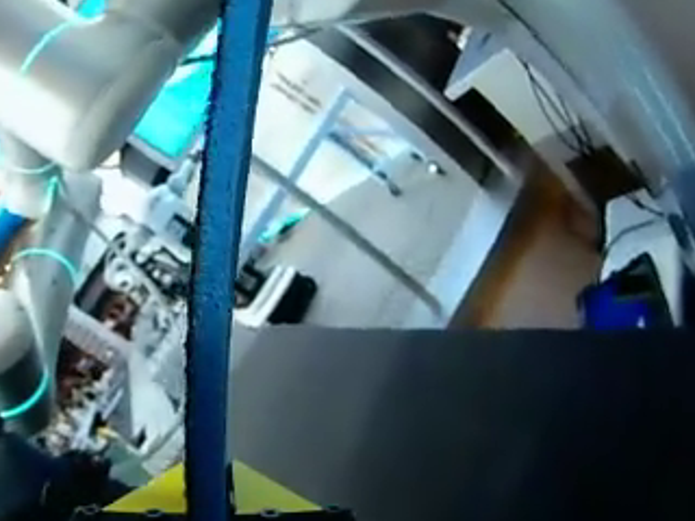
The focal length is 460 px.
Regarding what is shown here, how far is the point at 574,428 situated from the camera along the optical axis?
0.28 meters

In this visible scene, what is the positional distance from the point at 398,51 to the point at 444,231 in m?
0.89

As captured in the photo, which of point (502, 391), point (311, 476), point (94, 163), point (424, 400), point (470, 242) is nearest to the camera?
point (94, 163)

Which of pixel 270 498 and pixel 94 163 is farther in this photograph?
pixel 94 163

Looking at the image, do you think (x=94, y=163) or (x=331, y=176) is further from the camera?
(x=331, y=176)

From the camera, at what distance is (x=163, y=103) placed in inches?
54.67

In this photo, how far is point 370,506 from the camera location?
0.39m

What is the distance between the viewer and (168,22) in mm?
338

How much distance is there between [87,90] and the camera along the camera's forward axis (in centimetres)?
29.8

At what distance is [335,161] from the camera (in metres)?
3.67

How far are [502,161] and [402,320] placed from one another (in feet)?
2.75

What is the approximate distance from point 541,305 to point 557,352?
1.20m

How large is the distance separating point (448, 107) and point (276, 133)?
247.4 centimetres

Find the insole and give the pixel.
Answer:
(222,192)

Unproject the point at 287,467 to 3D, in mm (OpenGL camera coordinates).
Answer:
(-67, -268, -552)

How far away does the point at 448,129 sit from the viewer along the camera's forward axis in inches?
79.57

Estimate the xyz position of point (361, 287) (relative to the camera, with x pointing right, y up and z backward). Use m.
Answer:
(0.082, -0.153, -2.633)

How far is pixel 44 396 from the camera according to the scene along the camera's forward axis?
36.6cm
